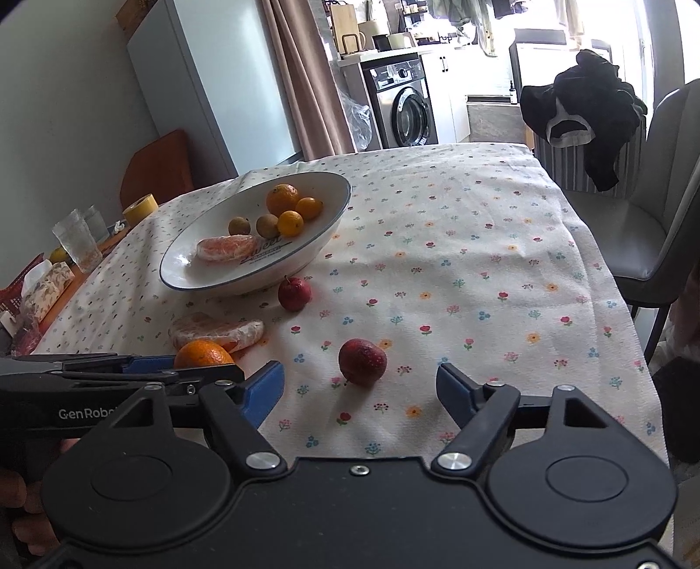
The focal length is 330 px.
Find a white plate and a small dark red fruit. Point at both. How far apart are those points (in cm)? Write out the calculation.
White plate: at (283, 261), depth ≈ 22.7 cm
Small dark red fruit: at (361, 360), depth ≈ 16.6 cm
Gap in the image plane ≈ 7.8 cm
Depth gap = 22.7 - 16.6 = 6.1 cm
Total distance = √(gap in the image plane² + depth gap²) = √(7.8² + 6.1²) = 9.9 cm
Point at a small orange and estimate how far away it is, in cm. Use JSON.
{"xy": [283, 198], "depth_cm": 33.3}
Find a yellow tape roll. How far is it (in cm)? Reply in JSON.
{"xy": [139, 210], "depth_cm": 54.9}
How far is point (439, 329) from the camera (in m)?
0.191
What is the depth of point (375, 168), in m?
0.423
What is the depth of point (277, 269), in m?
0.231
